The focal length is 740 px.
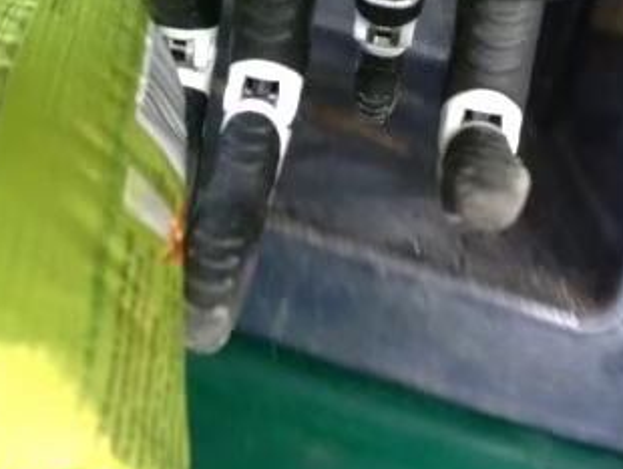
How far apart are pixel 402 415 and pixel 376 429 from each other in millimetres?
11

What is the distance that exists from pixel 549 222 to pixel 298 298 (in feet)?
0.351

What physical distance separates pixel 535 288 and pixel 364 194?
0.069 metres

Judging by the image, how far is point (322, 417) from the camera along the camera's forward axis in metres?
0.204

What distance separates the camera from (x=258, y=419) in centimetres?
19.7

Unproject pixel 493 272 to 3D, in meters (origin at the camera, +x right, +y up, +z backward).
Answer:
(0.052, -0.012, -0.208)

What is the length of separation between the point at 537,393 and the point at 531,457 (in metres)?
0.020

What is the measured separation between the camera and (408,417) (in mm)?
210

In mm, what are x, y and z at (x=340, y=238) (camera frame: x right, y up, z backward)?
(8, -1, -204)

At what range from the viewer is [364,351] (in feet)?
0.684

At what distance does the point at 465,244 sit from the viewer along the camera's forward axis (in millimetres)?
225

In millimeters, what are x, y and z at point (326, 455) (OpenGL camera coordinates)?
(4, -58, -190)

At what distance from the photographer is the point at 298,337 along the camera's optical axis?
21.2cm

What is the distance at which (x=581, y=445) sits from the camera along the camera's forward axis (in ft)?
0.673

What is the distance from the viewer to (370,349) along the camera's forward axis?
0.208 meters

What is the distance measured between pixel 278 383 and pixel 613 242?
10.4 cm

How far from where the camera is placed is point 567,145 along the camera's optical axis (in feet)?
1.115

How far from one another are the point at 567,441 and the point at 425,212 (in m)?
0.088
